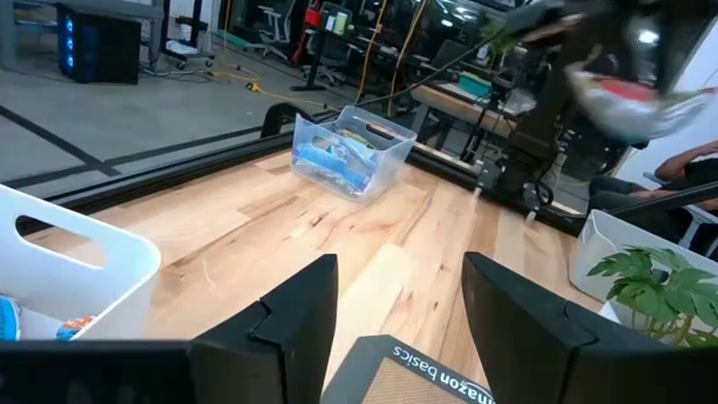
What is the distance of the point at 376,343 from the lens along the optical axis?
0.308 m

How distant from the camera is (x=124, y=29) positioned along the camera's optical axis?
2.979 m

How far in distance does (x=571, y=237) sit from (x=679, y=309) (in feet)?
1.438

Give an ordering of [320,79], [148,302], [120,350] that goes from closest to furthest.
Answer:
[120,350] → [148,302] → [320,79]

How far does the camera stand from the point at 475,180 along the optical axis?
0.751 m

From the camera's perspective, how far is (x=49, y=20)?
301.9 centimetres

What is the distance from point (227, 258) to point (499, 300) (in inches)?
12.24

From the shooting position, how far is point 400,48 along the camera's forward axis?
4547 mm

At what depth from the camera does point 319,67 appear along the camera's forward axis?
4.934 metres

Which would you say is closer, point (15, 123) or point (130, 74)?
point (15, 123)

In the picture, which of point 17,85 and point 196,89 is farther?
point 196,89

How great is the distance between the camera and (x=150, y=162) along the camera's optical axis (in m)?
2.221

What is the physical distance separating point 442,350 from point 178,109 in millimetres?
3239

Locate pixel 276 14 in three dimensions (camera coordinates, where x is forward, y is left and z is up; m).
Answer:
(4.941, 1.069, 2.422)

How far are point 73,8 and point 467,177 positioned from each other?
10.602 ft

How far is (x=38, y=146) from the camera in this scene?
201.5cm

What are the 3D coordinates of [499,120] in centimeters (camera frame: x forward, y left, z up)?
(199.4, -74.3, 43.2)

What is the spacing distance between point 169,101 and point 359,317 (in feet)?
10.966

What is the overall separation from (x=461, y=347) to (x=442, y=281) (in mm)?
97

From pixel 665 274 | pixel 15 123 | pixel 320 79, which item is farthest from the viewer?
pixel 320 79

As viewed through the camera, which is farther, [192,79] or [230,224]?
[192,79]

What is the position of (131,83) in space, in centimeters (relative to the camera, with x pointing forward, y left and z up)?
(321.9, 190.4, 99.0)

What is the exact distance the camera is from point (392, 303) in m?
0.365
